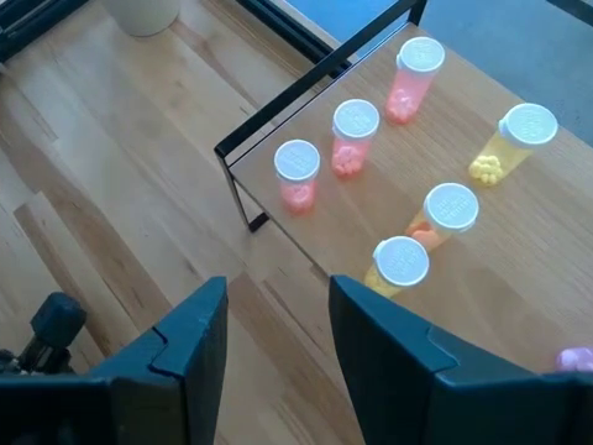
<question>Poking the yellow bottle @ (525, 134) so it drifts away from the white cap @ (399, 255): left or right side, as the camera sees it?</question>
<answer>left</answer>
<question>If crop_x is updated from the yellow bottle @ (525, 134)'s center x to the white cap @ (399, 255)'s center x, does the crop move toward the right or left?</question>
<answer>left</answer>
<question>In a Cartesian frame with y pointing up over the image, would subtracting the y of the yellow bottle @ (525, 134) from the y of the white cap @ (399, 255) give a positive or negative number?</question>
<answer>negative</answer>
